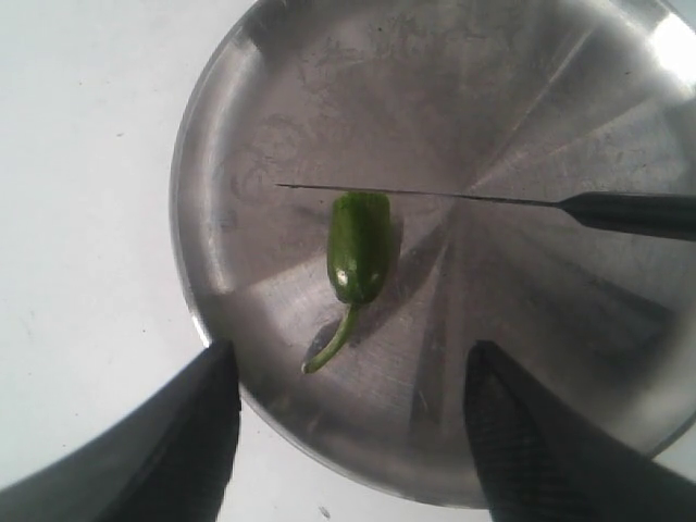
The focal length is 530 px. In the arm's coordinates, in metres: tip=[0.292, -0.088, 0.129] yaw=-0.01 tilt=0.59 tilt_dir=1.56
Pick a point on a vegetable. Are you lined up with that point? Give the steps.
Vegetable: at (359, 248)
Going straight down, the gripper lands at: (350, 371)
Gap right in the picture ≈ 0.004 m
Gap up in the picture ≈ 0.047 m
Picture right, in the arm's axes = (cos(yaw), sin(yaw)) = (cos(-0.01), sin(-0.01)) = (1.000, -0.010)
Picture up, in the arm's axes = (-sin(yaw), cos(yaw)) = (0.010, 1.000)
Move = gap right × picture right + gap up × picture up = 0.004 × (1.000, -0.010) + 0.047 × (0.010, 1.000) = (0.004, 0.047) m
Goal = tip + move = (0.292, -0.088) + (0.004, 0.047) = (0.296, -0.041) m
Distance to move = √(0.004² + 0.047²) = 0.047 m
Lined up (within 0.02 m)? 0.047 ≥ 0.02, so no
